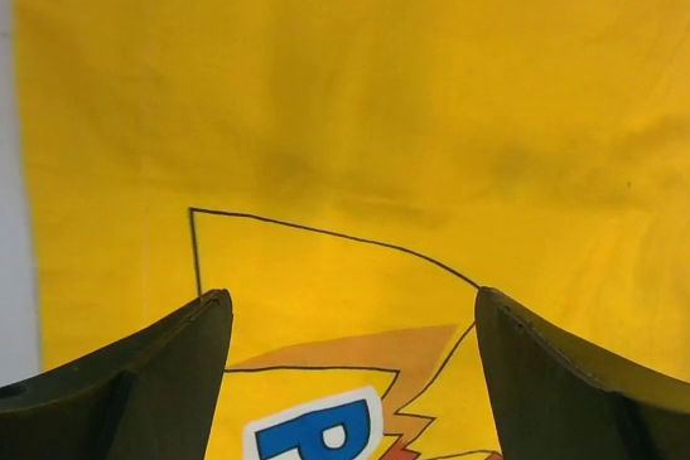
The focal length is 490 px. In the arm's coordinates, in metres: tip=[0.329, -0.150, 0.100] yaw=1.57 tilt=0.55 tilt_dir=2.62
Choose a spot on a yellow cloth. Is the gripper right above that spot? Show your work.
Yellow cloth: at (514, 110)
Where the gripper would land: (300, 214)
Offset right in the image ~ 0.101 m
Offset up in the image ~ 0.041 m
Image right, in the arm's axes = (cos(yaw), sin(yaw)) = (cos(1.57), sin(1.57)) = (0.001, 1.000)
Image up, in the arm's axes = (-sin(yaw), cos(yaw)) = (-1.000, 0.001)
Move = offset right * image right + offset up * image up = 0.101 * (0.001, 1.000) + 0.041 * (-1.000, 0.001) = (-0.041, 0.101) m
Target = tip + move = (0.329, -0.150) + (-0.041, 0.101) = (0.288, -0.049) m
Distance to move = sqrt((-0.041)**2 + 0.101**2) = 0.109 m
Lined up (within 0.02 m)? 0.109 >= 0.02, so no
